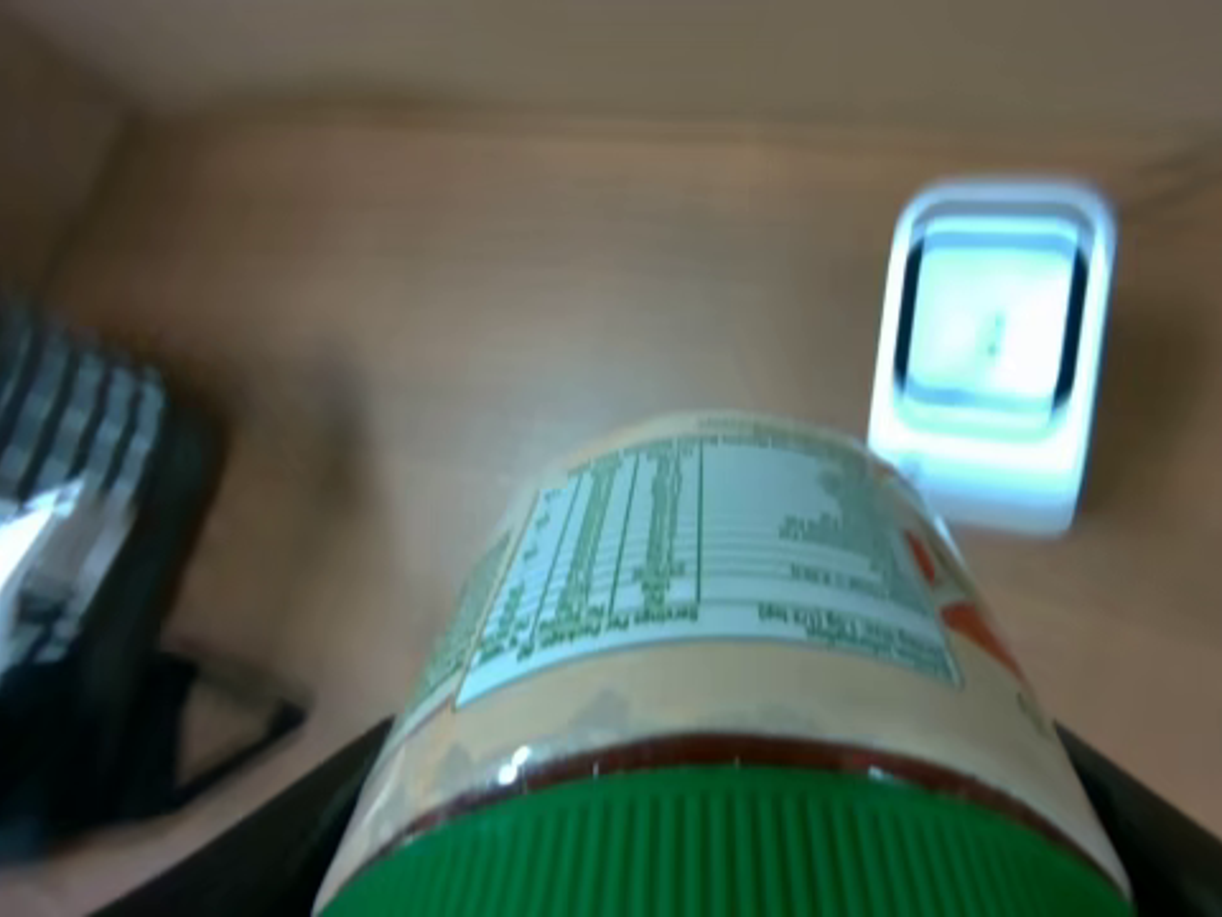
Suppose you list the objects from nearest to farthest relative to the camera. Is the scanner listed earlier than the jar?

no

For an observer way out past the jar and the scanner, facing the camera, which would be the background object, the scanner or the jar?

the jar

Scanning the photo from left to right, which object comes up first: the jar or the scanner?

the jar

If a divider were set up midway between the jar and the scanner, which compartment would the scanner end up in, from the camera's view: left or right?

right

